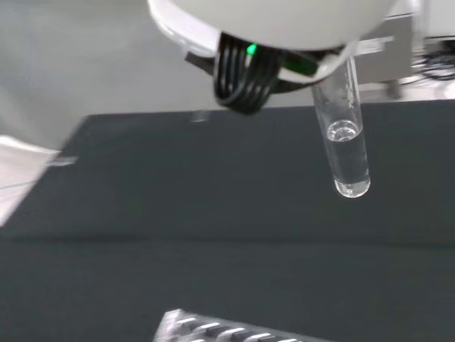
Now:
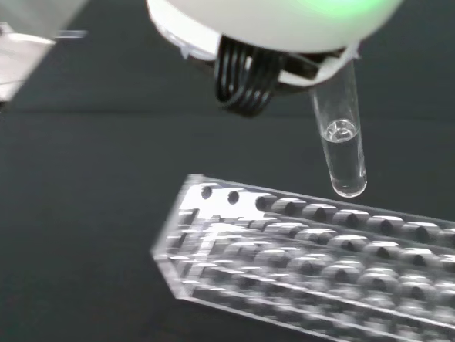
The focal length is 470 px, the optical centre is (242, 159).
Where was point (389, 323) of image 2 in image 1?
out of view
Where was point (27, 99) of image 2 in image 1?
[21, 227]
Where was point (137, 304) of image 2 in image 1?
out of view
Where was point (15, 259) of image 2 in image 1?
out of view
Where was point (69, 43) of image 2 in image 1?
[61, 169]
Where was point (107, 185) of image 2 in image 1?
[94, 315]
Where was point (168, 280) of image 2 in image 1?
out of view
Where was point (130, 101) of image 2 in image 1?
[119, 227]
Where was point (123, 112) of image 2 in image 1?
[112, 238]
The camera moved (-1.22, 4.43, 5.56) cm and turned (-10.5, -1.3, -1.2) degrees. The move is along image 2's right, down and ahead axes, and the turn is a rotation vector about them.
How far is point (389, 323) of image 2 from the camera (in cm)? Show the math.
Same point in image 1: out of view, so can't triangulate
Depth by eye ≈ 36.2 cm
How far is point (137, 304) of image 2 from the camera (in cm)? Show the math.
Same point in image 1: out of view, so can't triangulate
Depth by eye ≈ 40.6 cm
